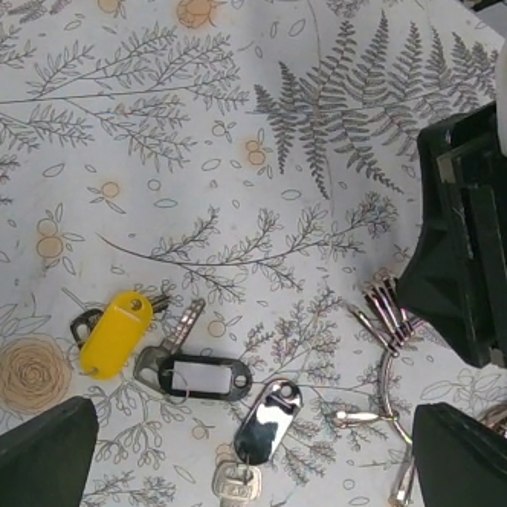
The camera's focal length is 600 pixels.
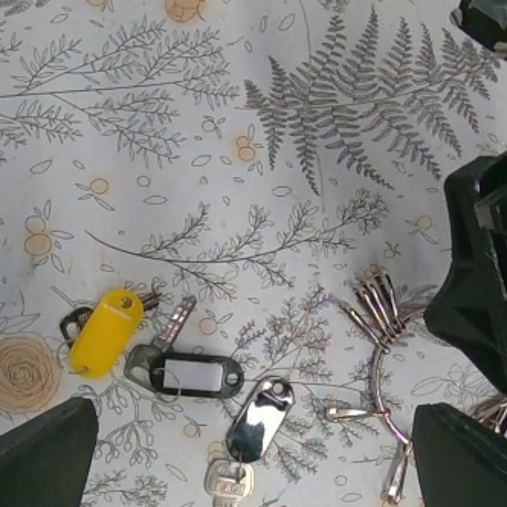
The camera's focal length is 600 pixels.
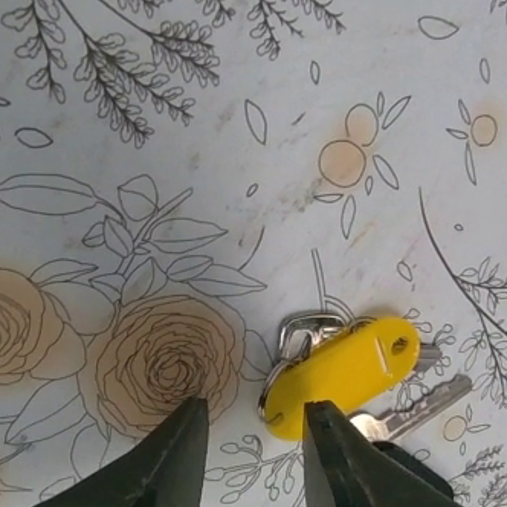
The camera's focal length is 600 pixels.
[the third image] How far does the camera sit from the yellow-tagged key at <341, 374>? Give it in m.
0.157

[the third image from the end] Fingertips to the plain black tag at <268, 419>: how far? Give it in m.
0.166

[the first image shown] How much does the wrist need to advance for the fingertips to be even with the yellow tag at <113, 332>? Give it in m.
0.112

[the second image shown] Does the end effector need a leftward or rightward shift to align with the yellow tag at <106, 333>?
left

